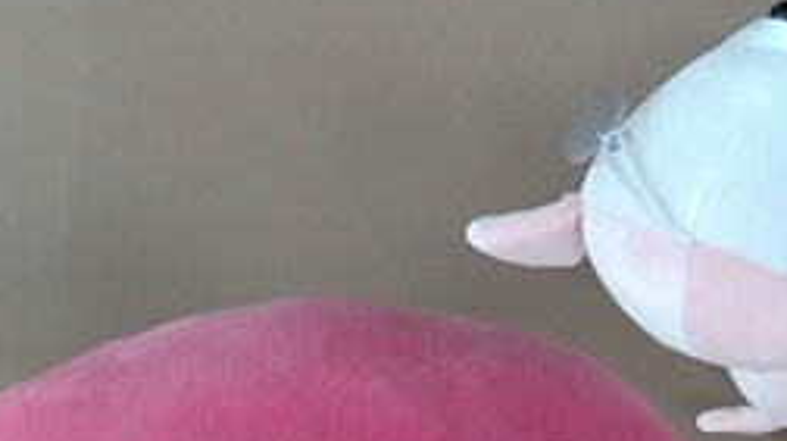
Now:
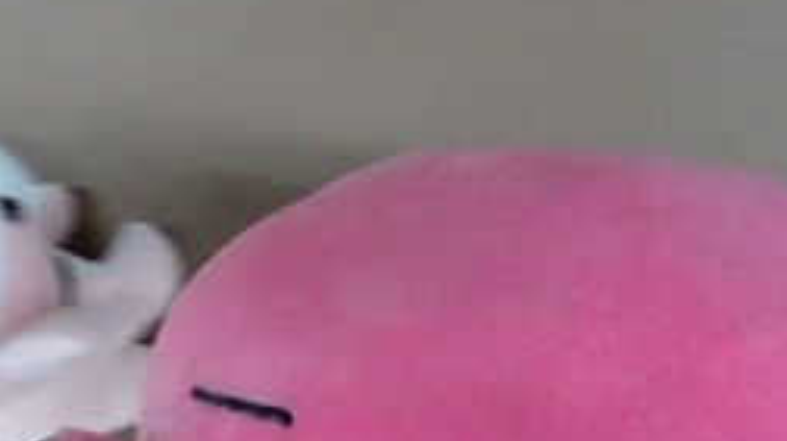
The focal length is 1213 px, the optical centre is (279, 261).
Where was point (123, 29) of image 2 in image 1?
out of view
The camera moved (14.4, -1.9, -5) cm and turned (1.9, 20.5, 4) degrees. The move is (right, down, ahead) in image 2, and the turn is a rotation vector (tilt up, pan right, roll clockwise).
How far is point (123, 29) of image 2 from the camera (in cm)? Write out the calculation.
In image 1: out of view, so can't triangulate
Estimated depth ≈ 55.3 cm
